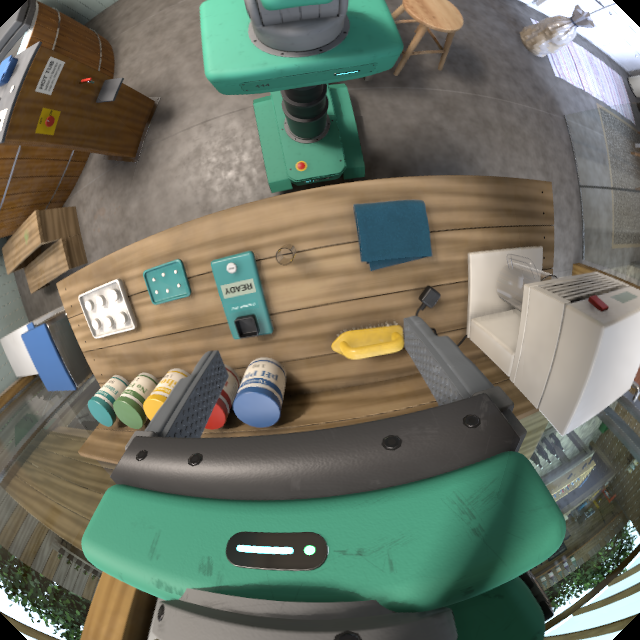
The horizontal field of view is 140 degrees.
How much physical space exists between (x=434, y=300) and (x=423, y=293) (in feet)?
0.094

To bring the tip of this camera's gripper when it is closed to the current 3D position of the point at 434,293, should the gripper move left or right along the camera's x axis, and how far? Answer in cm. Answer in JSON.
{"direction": "right", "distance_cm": 24.9}

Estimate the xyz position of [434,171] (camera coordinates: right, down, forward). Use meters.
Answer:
(0.627, -0.813, 1.177)

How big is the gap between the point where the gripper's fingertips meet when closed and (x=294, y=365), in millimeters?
491

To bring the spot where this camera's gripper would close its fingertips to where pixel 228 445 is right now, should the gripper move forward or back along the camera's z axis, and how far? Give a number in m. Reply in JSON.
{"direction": "back", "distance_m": 0.090}

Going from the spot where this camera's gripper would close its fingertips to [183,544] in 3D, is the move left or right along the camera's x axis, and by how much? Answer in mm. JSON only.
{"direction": "left", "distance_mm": 22}

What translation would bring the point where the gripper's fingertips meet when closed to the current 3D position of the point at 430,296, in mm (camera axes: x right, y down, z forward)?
(240, -67, 369)

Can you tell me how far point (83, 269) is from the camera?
515mm

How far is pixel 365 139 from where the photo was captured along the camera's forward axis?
3.672 ft

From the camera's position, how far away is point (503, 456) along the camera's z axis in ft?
0.134

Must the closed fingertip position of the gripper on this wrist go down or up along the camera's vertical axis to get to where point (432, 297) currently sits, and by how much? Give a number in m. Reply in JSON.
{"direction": "up", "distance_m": 0.065}

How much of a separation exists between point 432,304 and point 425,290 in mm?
34

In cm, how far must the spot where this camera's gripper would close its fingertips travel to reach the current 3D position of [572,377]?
38.8

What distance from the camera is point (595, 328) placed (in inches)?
7.82

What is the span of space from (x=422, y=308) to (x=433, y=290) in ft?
0.153

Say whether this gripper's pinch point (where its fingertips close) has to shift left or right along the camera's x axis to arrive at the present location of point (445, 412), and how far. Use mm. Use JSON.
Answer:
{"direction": "right", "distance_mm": 37}

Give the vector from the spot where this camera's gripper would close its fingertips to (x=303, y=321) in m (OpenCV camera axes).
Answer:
(-0.032, -0.014, 0.434)

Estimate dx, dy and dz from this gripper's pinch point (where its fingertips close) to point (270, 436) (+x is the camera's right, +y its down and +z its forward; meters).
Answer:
(-0.008, 0.013, -0.089)

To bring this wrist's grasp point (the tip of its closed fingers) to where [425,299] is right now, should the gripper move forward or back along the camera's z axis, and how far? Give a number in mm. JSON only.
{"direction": "forward", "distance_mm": 372}

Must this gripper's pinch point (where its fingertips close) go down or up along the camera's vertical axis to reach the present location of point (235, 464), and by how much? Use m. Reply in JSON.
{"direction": "down", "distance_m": 0.018}
